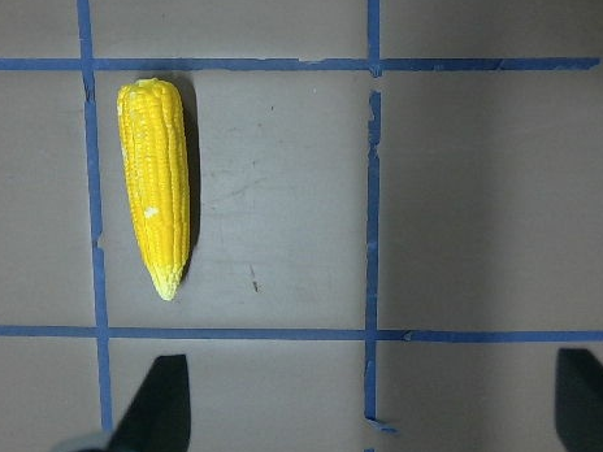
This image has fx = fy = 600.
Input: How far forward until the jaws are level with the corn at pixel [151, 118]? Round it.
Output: 31 cm
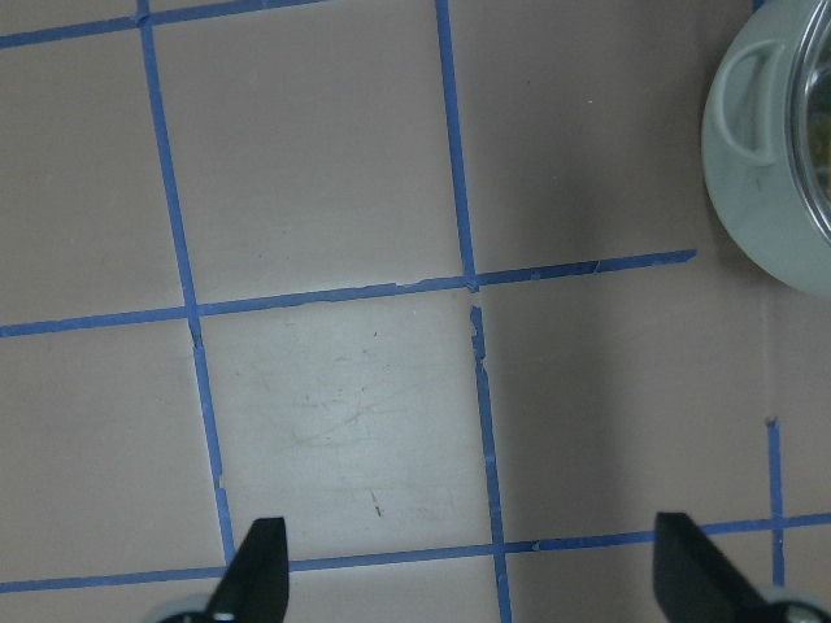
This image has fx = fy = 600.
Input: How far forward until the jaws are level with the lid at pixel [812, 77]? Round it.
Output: 21 cm
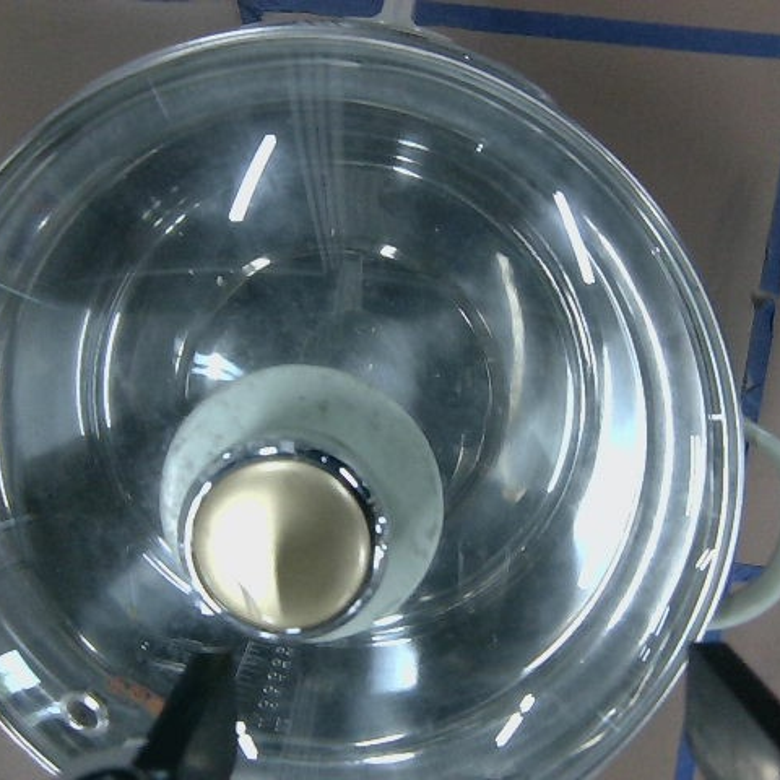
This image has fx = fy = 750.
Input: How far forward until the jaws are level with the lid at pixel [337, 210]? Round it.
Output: 13 cm
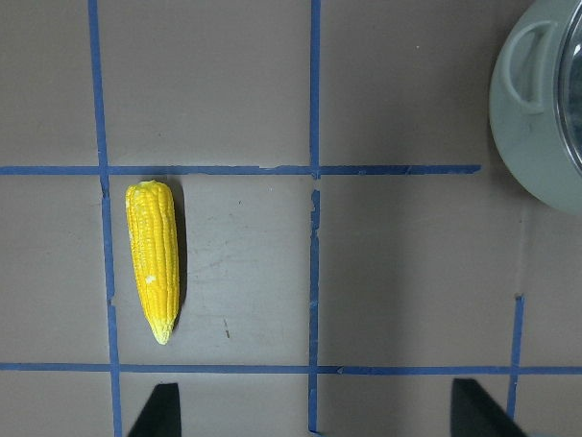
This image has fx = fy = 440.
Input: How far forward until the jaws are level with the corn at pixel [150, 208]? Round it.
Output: 31 cm
